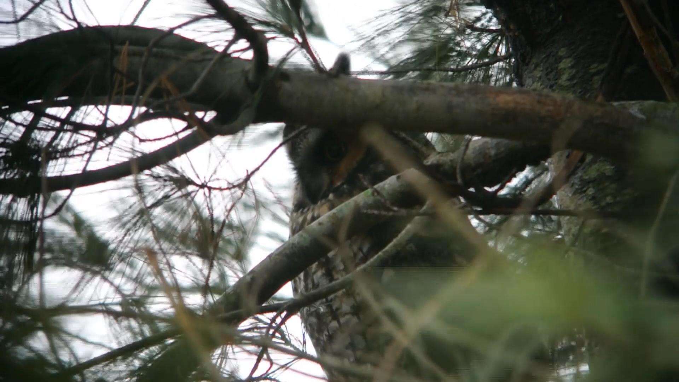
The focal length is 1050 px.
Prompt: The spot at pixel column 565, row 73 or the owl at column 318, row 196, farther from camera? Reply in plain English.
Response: When the spot at pixel column 565, row 73 and the owl at column 318, row 196 are compared by camera distance, the farther is the owl at column 318, row 196.

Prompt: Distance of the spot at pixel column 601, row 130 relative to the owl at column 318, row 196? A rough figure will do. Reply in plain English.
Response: Straight-line distance, the owl at column 318, row 196 to the spot at pixel column 601, row 130: 382mm.

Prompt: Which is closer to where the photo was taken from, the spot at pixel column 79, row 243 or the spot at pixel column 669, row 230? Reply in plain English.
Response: Between the spot at pixel column 79, row 243 and the spot at pixel column 669, row 230, the one closer to the camera is the spot at pixel column 669, row 230.

